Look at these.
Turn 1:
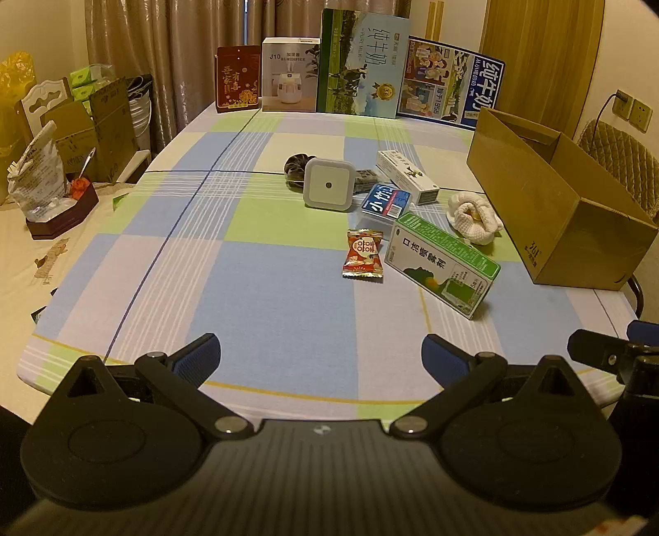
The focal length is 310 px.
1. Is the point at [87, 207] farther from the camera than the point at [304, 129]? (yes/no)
yes
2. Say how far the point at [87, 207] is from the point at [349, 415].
103.9 cm
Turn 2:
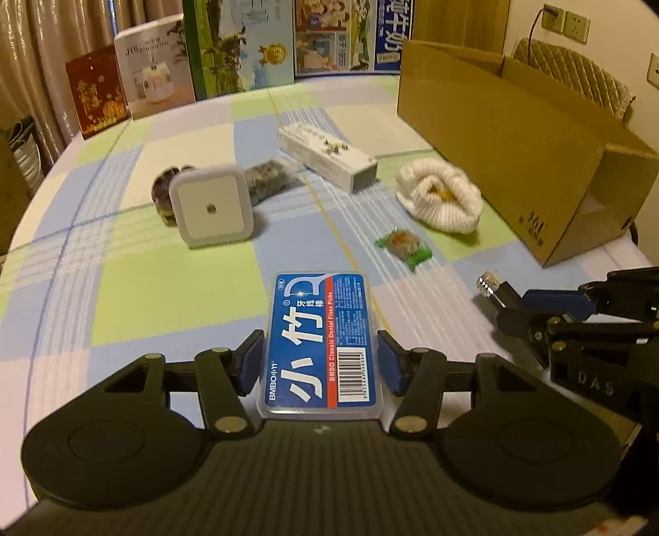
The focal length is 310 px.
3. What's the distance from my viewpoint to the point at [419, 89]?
35.8 cm
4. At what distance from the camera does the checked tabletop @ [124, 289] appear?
21.8 cm
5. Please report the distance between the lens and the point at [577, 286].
21.3 cm
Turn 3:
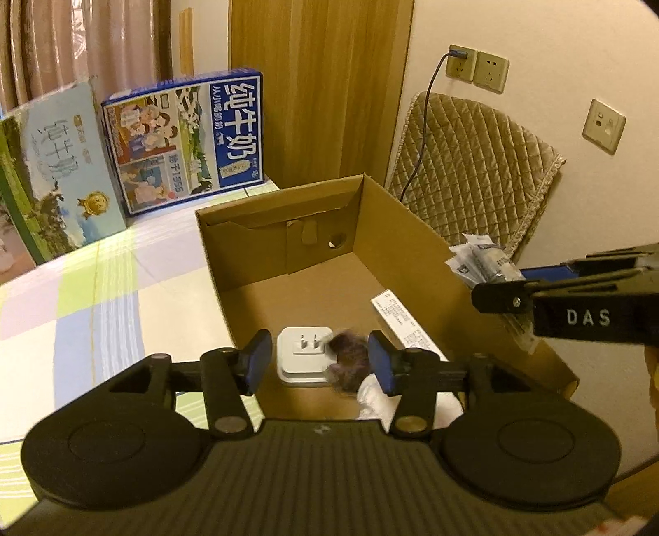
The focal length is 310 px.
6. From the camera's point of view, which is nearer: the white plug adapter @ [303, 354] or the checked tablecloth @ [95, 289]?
the white plug adapter
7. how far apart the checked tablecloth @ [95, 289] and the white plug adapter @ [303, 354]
33.0 cm
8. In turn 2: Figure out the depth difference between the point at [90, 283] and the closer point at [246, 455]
17.0 cm
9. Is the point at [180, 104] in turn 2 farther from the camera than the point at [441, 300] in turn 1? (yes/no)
yes
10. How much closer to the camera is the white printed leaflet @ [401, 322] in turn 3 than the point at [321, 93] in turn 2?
19.4 cm
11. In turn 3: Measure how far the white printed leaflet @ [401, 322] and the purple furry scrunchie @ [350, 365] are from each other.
7.6 cm
